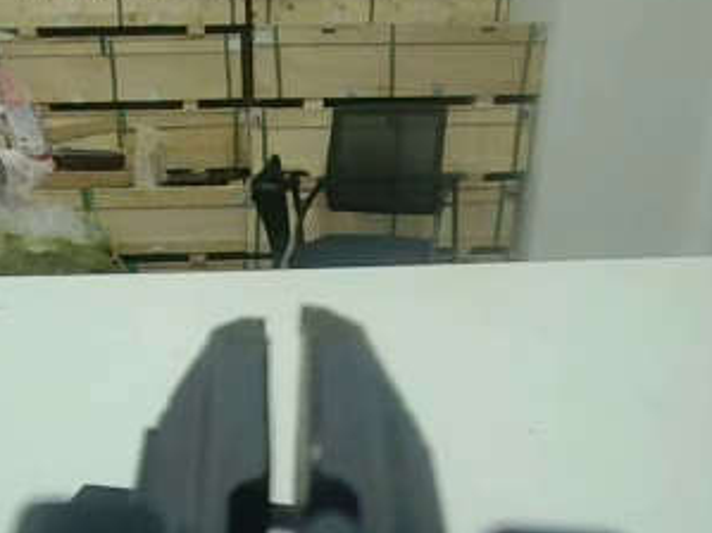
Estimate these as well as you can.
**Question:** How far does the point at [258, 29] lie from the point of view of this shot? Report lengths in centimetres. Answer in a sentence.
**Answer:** From the viewpoint of this photo, the point at [258, 29] is 254.1 centimetres away.

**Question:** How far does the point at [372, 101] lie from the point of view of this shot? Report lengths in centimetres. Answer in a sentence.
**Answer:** From the viewpoint of this photo, the point at [372, 101] is 250.3 centimetres away.

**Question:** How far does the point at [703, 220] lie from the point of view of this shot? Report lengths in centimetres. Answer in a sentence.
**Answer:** From the viewpoint of this photo, the point at [703, 220] is 266.9 centimetres away.

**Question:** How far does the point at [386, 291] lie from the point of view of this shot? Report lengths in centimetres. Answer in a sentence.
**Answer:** From the viewpoint of this photo, the point at [386, 291] is 59.1 centimetres away.

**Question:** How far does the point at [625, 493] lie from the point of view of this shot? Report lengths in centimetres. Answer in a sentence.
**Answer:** From the viewpoint of this photo, the point at [625, 493] is 27.9 centimetres away.

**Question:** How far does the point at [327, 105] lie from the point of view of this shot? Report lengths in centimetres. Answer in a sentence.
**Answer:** From the viewpoint of this photo, the point at [327, 105] is 260.9 centimetres away.

